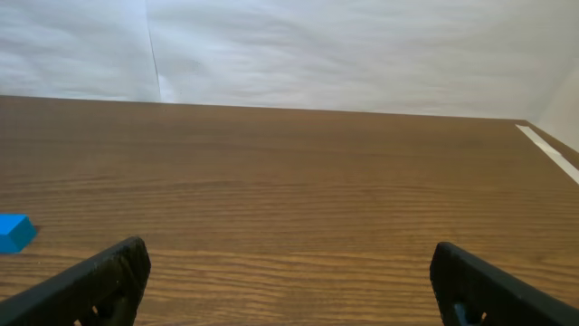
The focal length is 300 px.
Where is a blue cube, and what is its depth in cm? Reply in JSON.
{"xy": [16, 229], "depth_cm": 28.3}
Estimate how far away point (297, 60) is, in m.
0.56
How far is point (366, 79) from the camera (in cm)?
58.7
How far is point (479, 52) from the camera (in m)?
0.56
